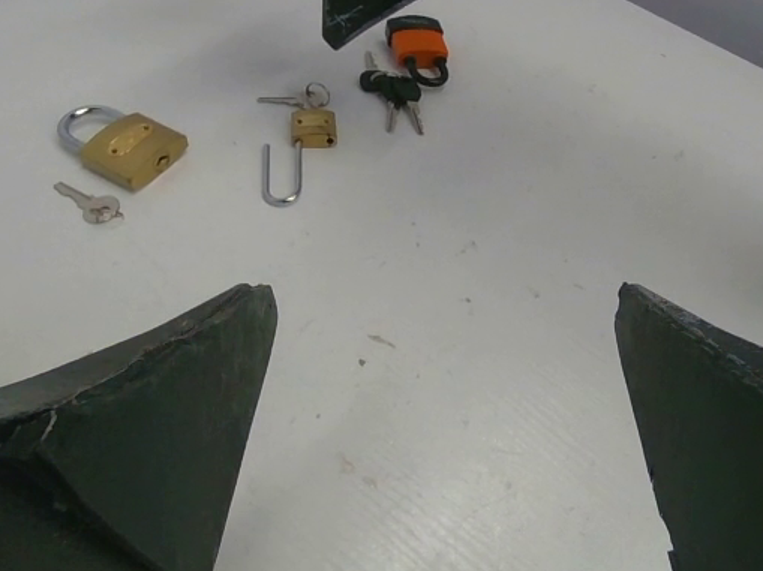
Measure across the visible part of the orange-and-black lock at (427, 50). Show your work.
True size ≈ 4.4 cm
Edge pixels: (394, 52), (447, 49)
Size in the image = sqrt((447 - 394)^2 + (52 - 49)^2) = 53 px
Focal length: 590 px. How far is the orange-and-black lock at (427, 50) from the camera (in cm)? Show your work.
Depth = focal length * true size / size in the image = 590 * 4.4 / 53 = 49.0 cm
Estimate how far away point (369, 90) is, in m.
0.446
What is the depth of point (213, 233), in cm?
34.0
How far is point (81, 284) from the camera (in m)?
0.306
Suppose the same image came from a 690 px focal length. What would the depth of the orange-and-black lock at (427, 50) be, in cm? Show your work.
Depth = focal length * true size / size in the image = 690 * 4.4 / 53 = 57.3 cm
